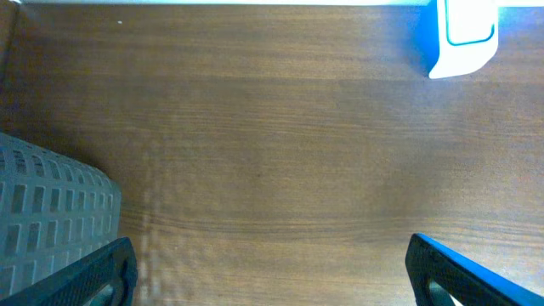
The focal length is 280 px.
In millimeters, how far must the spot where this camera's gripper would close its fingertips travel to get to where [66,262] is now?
342

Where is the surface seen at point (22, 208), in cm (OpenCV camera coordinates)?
(-23.4, 5.2, 25.6)

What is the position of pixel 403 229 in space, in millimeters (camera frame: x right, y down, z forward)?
(207, 121, 436)

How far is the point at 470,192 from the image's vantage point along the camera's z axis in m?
0.443

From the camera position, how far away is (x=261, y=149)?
1.537 ft

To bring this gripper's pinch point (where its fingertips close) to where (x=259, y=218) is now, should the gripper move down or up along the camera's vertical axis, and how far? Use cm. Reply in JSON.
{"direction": "down", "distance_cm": 7.2}

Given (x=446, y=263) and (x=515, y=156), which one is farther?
(x=515, y=156)

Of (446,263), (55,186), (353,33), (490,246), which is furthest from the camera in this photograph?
(353,33)

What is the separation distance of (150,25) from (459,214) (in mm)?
635

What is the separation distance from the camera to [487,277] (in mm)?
62

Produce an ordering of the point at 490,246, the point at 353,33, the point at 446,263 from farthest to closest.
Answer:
the point at 353,33
the point at 490,246
the point at 446,263

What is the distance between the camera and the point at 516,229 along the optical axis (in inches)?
16.92

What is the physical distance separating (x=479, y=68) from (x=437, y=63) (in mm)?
109

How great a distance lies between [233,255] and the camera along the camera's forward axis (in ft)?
1.437

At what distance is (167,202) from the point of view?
18.00 inches

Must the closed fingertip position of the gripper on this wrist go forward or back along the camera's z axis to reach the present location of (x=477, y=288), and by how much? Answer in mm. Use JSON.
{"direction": "back", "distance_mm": 33}

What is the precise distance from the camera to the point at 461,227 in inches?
17.07

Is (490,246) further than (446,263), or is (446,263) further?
(490,246)

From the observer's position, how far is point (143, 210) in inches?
17.97

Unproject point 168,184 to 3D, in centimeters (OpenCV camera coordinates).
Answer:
(-17.5, 5.3, 46.3)

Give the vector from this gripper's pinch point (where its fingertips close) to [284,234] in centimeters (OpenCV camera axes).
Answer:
(1.9, 9.5, 34.6)

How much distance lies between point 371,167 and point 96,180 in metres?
0.418

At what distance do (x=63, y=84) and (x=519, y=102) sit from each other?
81.1cm

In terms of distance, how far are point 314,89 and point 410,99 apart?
0.166 meters

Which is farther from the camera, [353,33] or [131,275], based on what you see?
[353,33]

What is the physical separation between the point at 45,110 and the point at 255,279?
0.479 metres

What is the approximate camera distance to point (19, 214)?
251mm
